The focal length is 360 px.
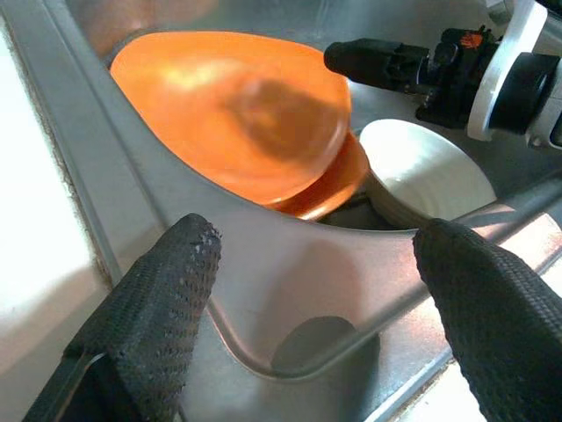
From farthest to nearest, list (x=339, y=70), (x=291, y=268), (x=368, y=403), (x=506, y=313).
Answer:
(x=339, y=70) → (x=291, y=268) → (x=368, y=403) → (x=506, y=313)

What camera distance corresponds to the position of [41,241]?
10.8cm

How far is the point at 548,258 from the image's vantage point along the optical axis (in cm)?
13.9

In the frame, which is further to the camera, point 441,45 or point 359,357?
point 441,45

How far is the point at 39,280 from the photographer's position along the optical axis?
10.1 cm

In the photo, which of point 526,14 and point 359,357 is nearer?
point 359,357

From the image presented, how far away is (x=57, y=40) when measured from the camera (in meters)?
0.173

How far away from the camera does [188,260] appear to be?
0.080m

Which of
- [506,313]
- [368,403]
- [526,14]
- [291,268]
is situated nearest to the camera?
[506,313]

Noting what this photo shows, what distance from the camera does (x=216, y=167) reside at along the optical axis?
0.874ft

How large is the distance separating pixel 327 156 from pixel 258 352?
21.9 cm

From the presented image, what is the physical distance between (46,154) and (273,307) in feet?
0.322

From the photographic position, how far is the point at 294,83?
333 mm

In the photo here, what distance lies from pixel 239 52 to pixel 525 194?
0.271 metres

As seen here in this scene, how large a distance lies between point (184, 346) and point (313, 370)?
3.5 centimetres

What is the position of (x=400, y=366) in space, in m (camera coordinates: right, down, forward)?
(0.033, 0.043, 0.098)

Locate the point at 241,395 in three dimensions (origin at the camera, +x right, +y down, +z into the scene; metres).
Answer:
(-0.010, 0.044, 0.085)

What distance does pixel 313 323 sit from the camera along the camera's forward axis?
102 millimetres

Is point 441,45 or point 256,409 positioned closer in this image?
point 256,409

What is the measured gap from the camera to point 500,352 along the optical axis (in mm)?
66

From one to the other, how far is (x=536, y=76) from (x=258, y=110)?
0.684 feet

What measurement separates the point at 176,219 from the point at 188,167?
0.089ft

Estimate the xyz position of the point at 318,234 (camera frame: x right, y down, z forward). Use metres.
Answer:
(0.012, 0.008, 0.124)
